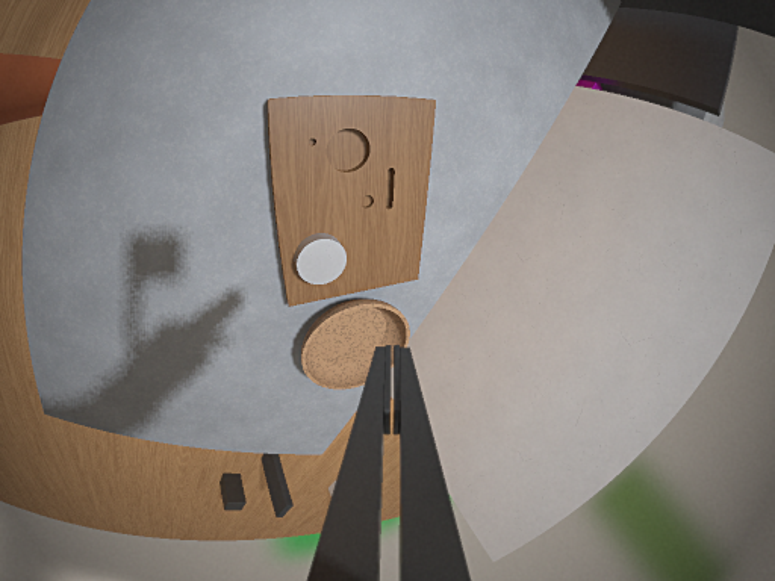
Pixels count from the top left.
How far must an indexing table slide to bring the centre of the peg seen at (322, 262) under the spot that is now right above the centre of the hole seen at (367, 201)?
~0.076 meters.
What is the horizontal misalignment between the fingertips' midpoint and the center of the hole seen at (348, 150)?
~0.065 meters.
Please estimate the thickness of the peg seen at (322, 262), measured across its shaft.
~0.052 meters.
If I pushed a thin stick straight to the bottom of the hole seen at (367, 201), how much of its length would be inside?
~0.006 meters.
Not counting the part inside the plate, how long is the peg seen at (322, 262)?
~0.015 meters.
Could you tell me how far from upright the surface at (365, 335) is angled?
~90 degrees.
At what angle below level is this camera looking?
~48 degrees.
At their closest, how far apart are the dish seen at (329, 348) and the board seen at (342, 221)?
~0.009 meters.
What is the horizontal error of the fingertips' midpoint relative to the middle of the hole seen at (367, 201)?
~0.077 meters.
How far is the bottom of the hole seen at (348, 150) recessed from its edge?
~0.010 meters.
